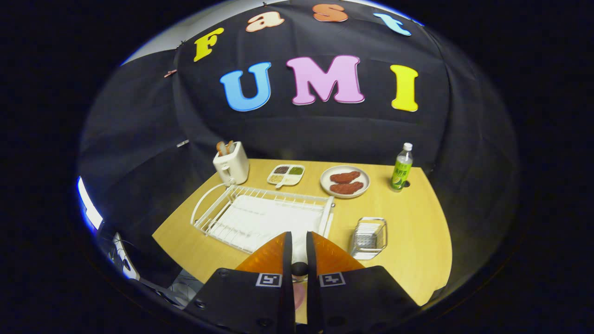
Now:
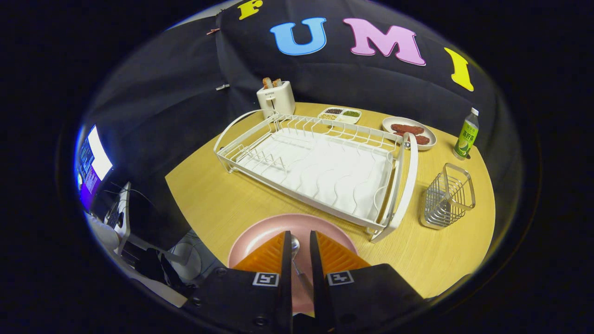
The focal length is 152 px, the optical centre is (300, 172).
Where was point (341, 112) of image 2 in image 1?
[288, 170]
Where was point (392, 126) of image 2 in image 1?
[331, 177]
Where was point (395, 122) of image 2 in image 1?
[334, 172]
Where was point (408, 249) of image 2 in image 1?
hidden
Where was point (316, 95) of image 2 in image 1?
[266, 150]
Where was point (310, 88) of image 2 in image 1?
[260, 144]
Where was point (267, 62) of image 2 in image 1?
[220, 117]
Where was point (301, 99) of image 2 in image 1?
[254, 155]
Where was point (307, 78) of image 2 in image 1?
[256, 134]
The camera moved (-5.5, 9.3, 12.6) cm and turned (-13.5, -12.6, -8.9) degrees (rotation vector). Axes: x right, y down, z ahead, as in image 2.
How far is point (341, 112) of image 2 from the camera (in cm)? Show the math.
Same point in image 1: (288, 170)
Lens distortion: too large to triangulate
Depth ≈ 54.0 cm
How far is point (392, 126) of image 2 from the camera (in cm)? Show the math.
Same point in image 1: (331, 177)
Lens distortion: too large to triangulate
Depth ≈ 42.7 cm
